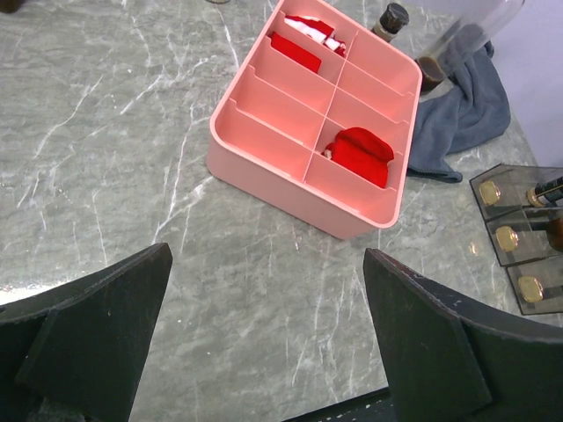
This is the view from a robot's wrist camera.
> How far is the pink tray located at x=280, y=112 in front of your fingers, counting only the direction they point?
0.309 meters more.
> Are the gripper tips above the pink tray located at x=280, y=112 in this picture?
No.
